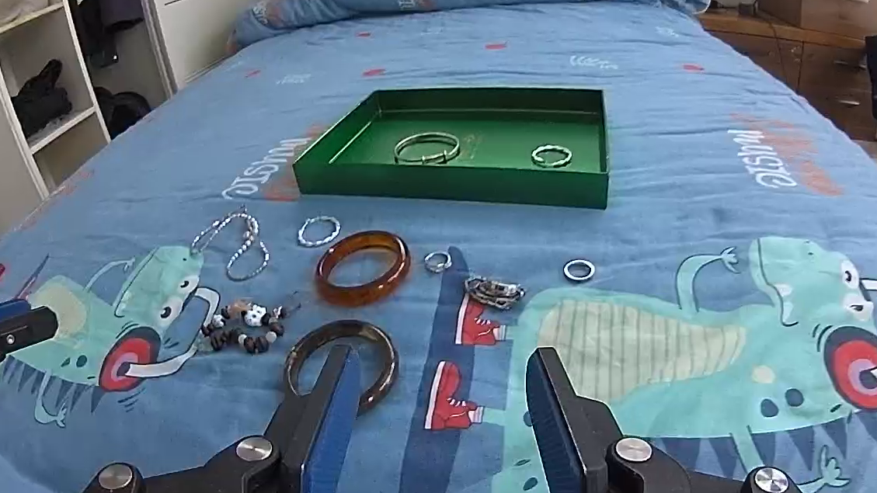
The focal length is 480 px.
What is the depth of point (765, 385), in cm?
22.9
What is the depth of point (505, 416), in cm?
25.2
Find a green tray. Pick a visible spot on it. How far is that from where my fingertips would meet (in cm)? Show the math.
Where the fingertips would meet: pixel (447, 364), depth ~ 12.9 cm
Green tray: pixel (499, 124), depth ~ 56.0 cm
Forward = object depth - fingertip depth = 56.0 - 12.9 = 43.1 cm
Right of the fingertips ~ 6.5 cm
Down from the fingertips ~ -16.5 cm
Straight-line distance = sqrt(forward**2 + right**2 + down**2) = sqrt(43.1**2 + 6.5**2 + (-16.5)**2) = 46.6 cm
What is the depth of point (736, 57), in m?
0.813
